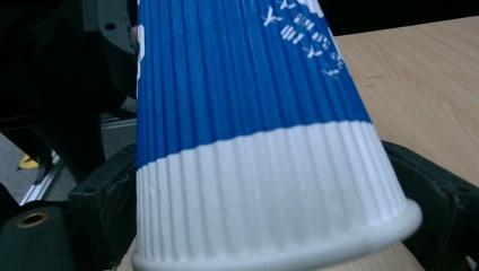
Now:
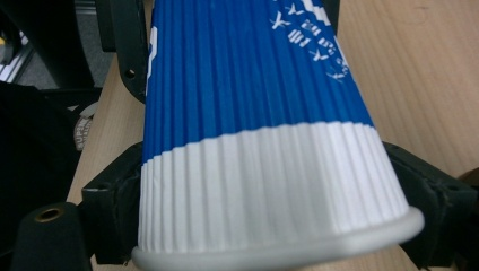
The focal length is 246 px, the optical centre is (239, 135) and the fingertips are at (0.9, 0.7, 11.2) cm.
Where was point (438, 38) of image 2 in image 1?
[388, 107]
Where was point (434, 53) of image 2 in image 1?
[387, 119]
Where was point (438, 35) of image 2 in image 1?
[387, 104]
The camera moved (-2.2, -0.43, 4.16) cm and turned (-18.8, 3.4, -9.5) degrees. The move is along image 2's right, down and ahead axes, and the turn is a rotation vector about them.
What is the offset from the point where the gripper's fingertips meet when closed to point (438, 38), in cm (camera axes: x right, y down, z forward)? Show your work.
Same point in image 1: (388, 107)
Lens distortion: small
Corrected for the turn = (388, 107) rotated by (18.8, -3.4, 9.5) degrees = (389, 48)
Parallax in x = 389 - 438 = -49 px
Pixels from centre = 389 - 239 = 150 px
Depth = (focal length * move right - pixels from centre * move ahead) / parallax = (246 * (-2.2) - 150 * 4.16) / (-49) = (-541.2 - 624) / (-49) = -1165.2 / (-49) = 23.8 cm
Right of the camera ~ 19.5 cm
Down from the camera ~ -9.4 cm
Offset = (right, down, depth) - fingertips = (19.5, -9.4, 23.8) - (0.9, 0.7, 11.2) = (18.6, -10.1, 12.6) cm
Would the fingertips close on that exact spot? no
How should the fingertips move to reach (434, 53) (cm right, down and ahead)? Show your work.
Same point in image 1: (387, 119)
Lens distortion: small
Corrected for the turn = (387, 119) rotated by (18.8, -3.4, 9.5) degrees = (383, 61)
Parallax in x = 383 - 434 = -51 px
Pixels from centre = 383 - 239 = 144 px
Depth = (focal length * move right - pixels from centre * move ahead) / parallax = (246 * (-2.2) - 144 * 4.16) / (-51) = (-541.2 - 599.04) / (-51) = -1140.24 / (-51) = 22.4 cm
Right of the camera ~ 18.0 cm
Down from the camera ~ -7.5 cm
Offset = (right, down, depth) - fingertips = (18.0, -7.5, 22.4) - (0.9, 0.7, 11.2) = (17.1, -8.2, 11.2) cm
Would the fingertips close on that exact spot? no
